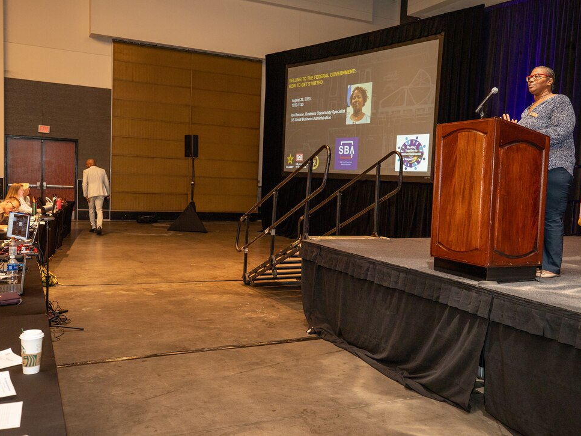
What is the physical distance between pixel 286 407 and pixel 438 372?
2.98 ft

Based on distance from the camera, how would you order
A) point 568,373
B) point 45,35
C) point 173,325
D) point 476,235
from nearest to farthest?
1. point 568,373
2. point 476,235
3. point 173,325
4. point 45,35

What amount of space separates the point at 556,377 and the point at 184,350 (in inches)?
97.6

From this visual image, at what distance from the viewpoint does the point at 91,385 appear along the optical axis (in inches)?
123

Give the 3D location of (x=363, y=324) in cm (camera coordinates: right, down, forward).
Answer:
(54, 79, 381)

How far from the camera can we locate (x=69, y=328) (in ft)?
14.0

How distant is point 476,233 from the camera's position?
2779 millimetres

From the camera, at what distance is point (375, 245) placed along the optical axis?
4.65 meters

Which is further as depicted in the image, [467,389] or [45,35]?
[45,35]

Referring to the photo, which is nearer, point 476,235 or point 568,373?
point 568,373

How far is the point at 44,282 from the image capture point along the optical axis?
552 centimetres

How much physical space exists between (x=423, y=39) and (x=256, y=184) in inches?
275

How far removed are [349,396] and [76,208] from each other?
452 inches

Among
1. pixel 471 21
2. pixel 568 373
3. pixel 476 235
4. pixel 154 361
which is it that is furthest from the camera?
pixel 471 21

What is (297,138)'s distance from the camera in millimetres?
11437

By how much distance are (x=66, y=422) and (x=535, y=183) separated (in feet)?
9.20

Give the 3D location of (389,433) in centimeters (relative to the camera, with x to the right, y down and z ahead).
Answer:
(49, 108, 257)

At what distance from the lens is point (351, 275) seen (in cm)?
395

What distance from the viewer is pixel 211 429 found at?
2.57 m

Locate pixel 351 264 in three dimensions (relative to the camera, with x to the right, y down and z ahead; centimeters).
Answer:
(47, 36, 391)

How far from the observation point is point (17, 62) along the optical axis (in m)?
12.0

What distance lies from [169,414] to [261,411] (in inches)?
19.0
